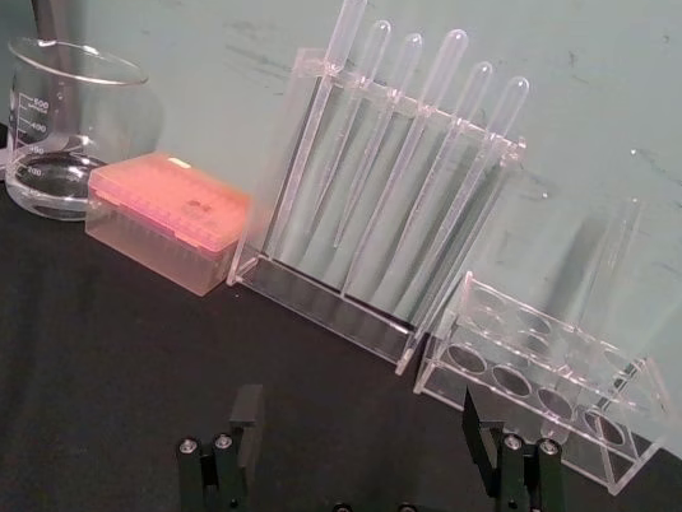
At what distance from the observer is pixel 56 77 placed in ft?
1.089

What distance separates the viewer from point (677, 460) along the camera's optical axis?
409mm

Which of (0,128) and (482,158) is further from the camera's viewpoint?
(0,128)

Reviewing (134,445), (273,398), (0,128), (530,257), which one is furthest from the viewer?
(0,128)

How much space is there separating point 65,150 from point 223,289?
154 millimetres

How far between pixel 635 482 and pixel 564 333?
0.377ft

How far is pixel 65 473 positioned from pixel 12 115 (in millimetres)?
262

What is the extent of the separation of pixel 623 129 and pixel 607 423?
222mm

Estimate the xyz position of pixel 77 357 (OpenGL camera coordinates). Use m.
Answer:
(-0.151, -0.058, -0.287)

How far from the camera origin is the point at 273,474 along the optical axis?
269mm

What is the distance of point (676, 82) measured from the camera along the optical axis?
12.48 inches

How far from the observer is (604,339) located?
0.398 meters

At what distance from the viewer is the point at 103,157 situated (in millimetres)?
381

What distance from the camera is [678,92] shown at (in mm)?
319

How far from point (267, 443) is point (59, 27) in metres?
0.358

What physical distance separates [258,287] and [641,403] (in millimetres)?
309

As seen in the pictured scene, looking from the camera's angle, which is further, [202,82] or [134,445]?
[202,82]

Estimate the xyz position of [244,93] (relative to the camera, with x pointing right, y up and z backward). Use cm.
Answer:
(-8.0, 13.4, -40.8)

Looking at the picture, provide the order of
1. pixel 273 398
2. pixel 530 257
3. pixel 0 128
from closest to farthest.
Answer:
pixel 273 398, pixel 530 257, pixel 0 128

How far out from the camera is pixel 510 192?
375 millimetres

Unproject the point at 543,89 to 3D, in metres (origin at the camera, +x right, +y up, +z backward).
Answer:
(0.140, 0.115, -0.341)

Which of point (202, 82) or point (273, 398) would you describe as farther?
point (202, 82)

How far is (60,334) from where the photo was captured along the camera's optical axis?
297 millimetres
